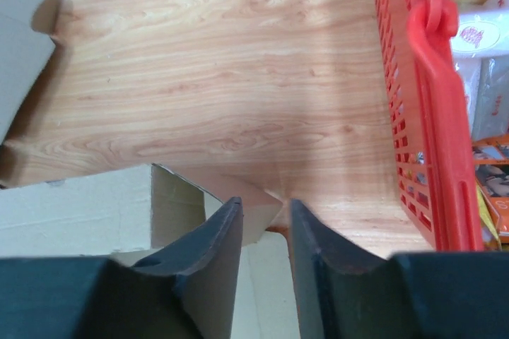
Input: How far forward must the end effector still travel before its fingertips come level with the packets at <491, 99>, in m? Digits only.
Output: 0.11
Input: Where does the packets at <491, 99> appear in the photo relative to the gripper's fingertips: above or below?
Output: above
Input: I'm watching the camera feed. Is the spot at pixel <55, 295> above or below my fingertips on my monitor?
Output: below
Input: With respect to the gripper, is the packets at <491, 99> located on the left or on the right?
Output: right
